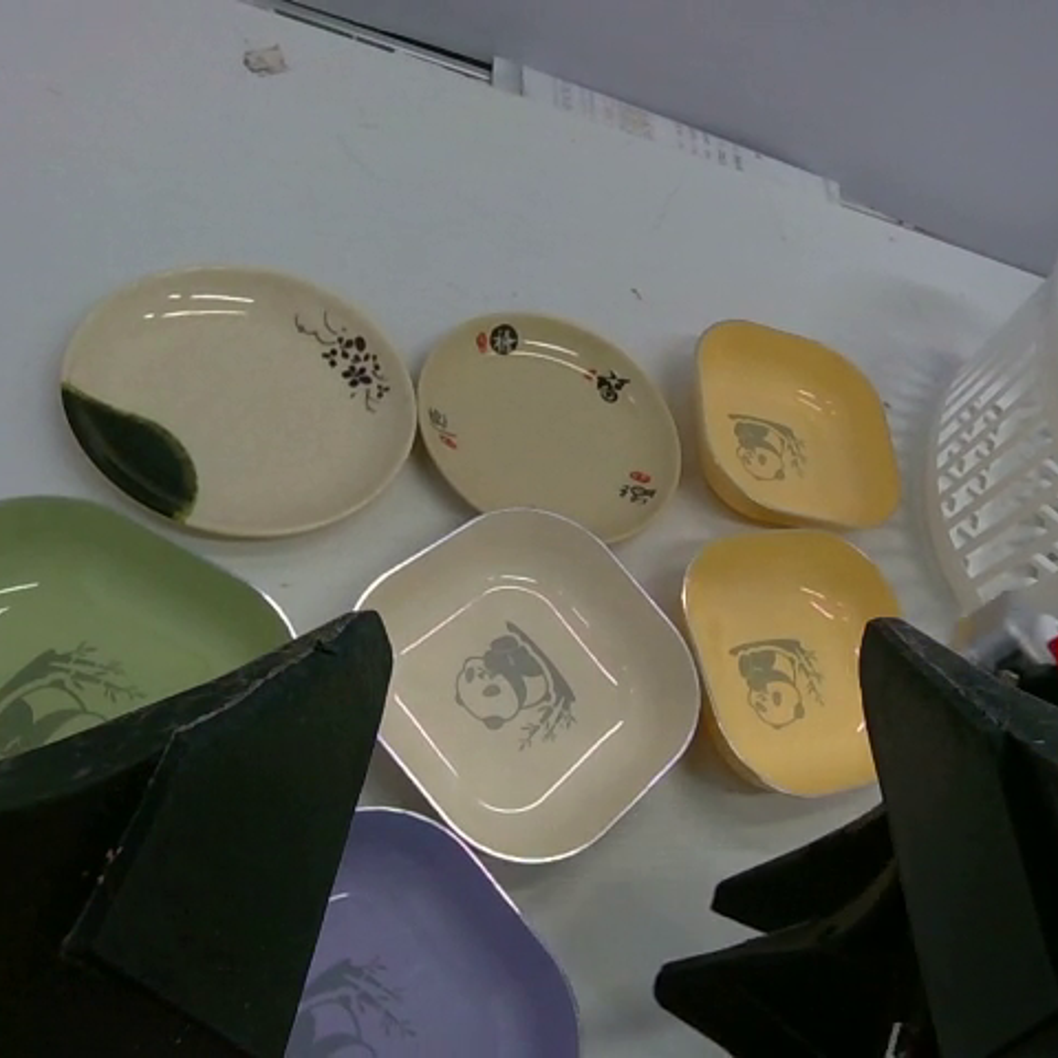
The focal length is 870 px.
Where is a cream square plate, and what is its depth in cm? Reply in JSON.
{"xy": [543, 693], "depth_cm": 41.2}
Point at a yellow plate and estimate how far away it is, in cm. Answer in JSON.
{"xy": [779, 605], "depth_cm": 49.8}
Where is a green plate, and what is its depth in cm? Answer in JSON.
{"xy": [91, 618], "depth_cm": 34.1}
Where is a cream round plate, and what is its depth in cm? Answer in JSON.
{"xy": [239, 397], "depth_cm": 41.1}
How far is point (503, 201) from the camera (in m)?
0.56
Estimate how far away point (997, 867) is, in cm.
9.1
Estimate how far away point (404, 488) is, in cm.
43.1
